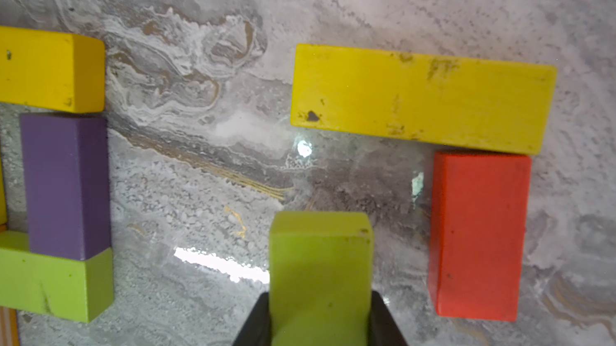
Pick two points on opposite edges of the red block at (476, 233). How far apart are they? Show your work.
Physical span ≈ 6.0 cm
Endpoints: (470, 318), (483, 152)
Apparent span = sqrt((483 - 470)^2 + (318 - 152)^2) = 167 px
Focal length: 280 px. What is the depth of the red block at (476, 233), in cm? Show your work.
Distance = focal length * physical span / apparent span = 280 * 6.0 / 167 = 10.1 cm
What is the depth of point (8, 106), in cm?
13.6
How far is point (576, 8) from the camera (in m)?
0.101
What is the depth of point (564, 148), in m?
0.108
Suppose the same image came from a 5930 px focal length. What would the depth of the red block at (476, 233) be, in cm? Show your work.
Distance = focal length * physical span / apparent span = 5930 * 6.0 / 167 = 213.1 cm
